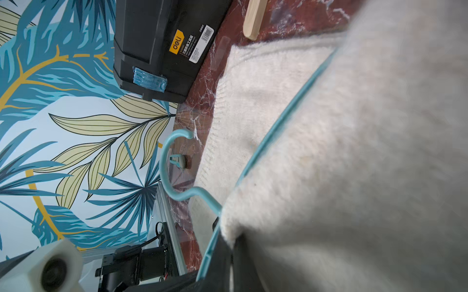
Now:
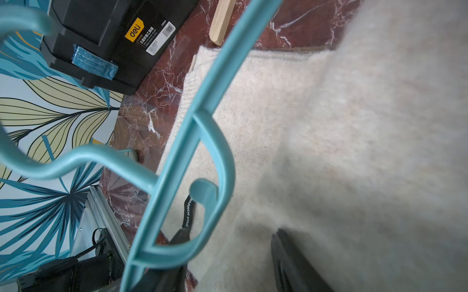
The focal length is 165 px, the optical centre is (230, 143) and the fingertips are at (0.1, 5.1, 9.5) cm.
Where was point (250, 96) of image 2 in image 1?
[283, 104]
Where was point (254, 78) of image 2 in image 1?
[289, 80]
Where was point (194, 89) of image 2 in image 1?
[225, 96]
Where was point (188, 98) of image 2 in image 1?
[220, 108]
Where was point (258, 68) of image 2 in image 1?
[295, 65]
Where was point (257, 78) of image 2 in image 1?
[293, 80]
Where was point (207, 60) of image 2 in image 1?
[238, 62]
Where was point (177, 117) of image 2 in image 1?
[211, 128]
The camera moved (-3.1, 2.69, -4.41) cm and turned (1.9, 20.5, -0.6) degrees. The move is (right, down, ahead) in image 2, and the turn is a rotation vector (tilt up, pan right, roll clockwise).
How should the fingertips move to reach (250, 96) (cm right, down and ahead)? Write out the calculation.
Match in image 1: (283, 104)
Lens distortion: small
With the camera's turn undone = (283, 104) rotated by (-1.9, -20.5, 0.6) degrees = (222, 112)
Shift in x = 222 - 250 = -28 px
Pixels from centre = 222 - 230 = -8 px
Depth = (focal length * move right - pixels from centre * move ahead) / shift = (165 * (-3.1) - (-8) * (-4.41)) / (-28) = (-511.5 - 35.28) / (-28) = -546.78 / (-28) = 19.5 cm
Right of the camera ≈ 2.4 cm
Down from the camera ≈ -5.2 cm
Offset = (right, down, depth) - fingertips = (2.4, -5.2, 19.5) - (0.1, 5.1, 9.5) = (2.3, -10.3, 10.0) cm
Would closing now pinch that exact spot? no
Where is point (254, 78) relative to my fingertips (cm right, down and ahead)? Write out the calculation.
Match in image 1: (289, 80)
Lens distortion: small
With the camera's turn undone = (289, 80) rotated by (-1.9, -20.5, 0.6) degrees = (228, 90)
Shift in x = 228 - 254 = -26 px
Pixels from centre = 228 - 230 = -2 px
Depth = (focal length * move right - pixels from centre * move ahead) / shift = (165 * (-3.1) - (-2) * (-4.41)) / (-26) = (-511.5 - 8.82) / (-26) = -520.32 / (-26) = 20.0 cm
Right of the camera ≈ 3.0 cm
Down from the camera ≈ -7.4 cm
Offset = (right, down, depth) - fingertips = (3.0, -7.4, 20.0) - (0.1, 5.1, 9.5) = (2.9, -12.5, 10.5) cm
Would closing now pinch that exact spot? no
